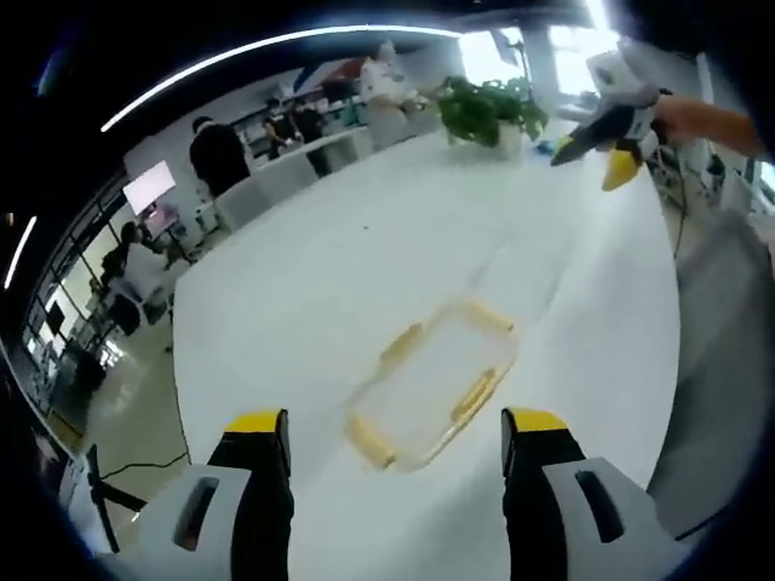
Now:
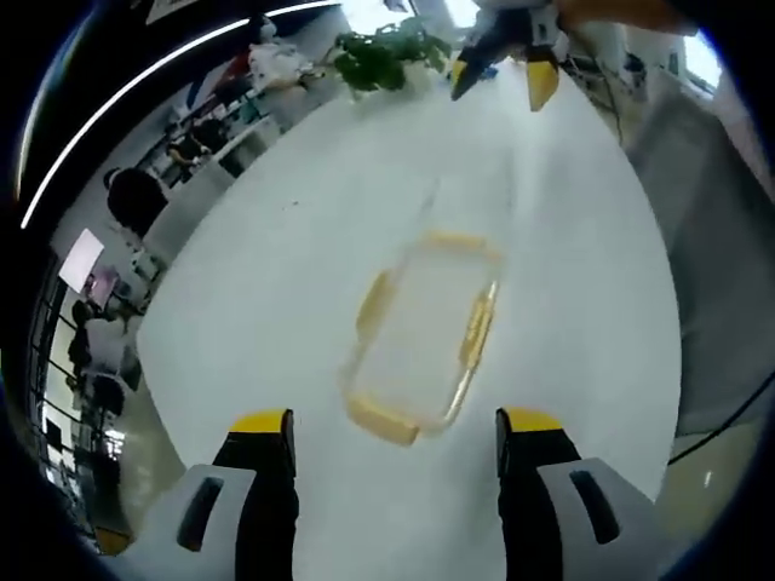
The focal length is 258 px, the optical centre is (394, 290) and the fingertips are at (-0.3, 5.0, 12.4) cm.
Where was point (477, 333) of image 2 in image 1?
[474, 402]
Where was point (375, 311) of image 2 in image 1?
[399, 353]
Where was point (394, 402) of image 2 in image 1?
[386, 432]
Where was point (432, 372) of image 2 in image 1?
[427, 418]
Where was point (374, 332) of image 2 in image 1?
[392, 369]
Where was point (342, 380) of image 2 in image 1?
[351, 395]
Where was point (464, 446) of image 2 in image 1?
[433, 483]
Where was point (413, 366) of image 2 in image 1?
[413, 407]
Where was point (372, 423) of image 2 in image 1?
[360, 440]
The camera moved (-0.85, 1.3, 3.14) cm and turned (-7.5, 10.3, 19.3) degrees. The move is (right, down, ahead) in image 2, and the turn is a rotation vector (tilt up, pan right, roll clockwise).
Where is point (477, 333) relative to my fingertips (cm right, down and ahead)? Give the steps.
In image 1: (474, 402)
Lens distortion: too large to triangulate
Estimated depth ≈ 20.4 cm
Right of the camera ≈ 6.9 cm
Down from the camera ≈ 3.6 cm
Offset = (right, down, depth) - fingertips = (6.9, 3.6, 20.4) - (-0.3, 5.0, 12.4) = (7.2, -1.4, 8.0) cm
Would the fingertips close on that exact spot? no
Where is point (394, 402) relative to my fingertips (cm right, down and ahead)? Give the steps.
In image 1: (386, 432)
Lens distortion: too large to triangulate
Estimated depth ≈ 20.5 cm
Right of the camera ≈ 0.0 cm
Down from the camera ≈ 9.6 cm
Offset = (right, down, depth) - fingertips = (0.0, 9.6, 20.5) - (-0.3, 5.0, 12.4) = (0.3, 4.6, 8.1) cm
Would the fingertips close on that exact spot? no
